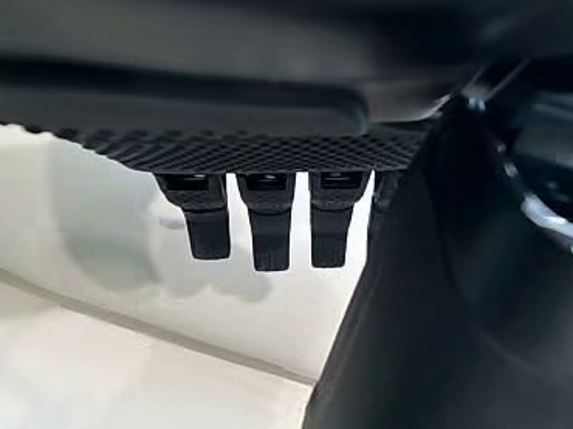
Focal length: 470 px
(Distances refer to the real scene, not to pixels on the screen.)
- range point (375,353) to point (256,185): 69 millimeters
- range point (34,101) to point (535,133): 71 millimeters
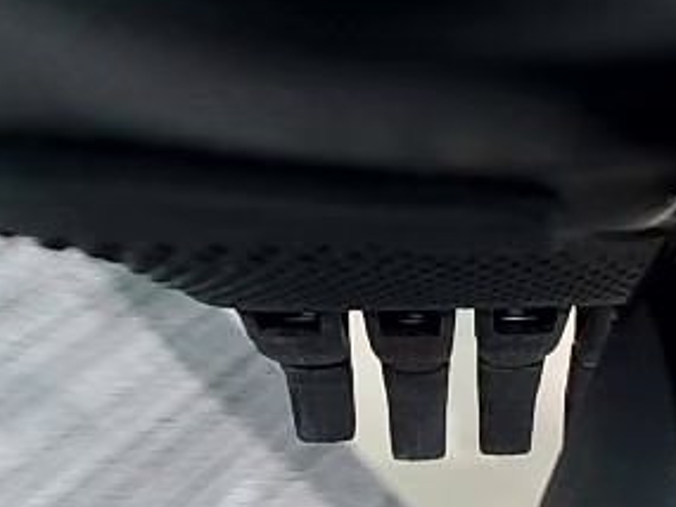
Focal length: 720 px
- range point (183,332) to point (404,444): 482 millimeters
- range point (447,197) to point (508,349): 76 millimeters
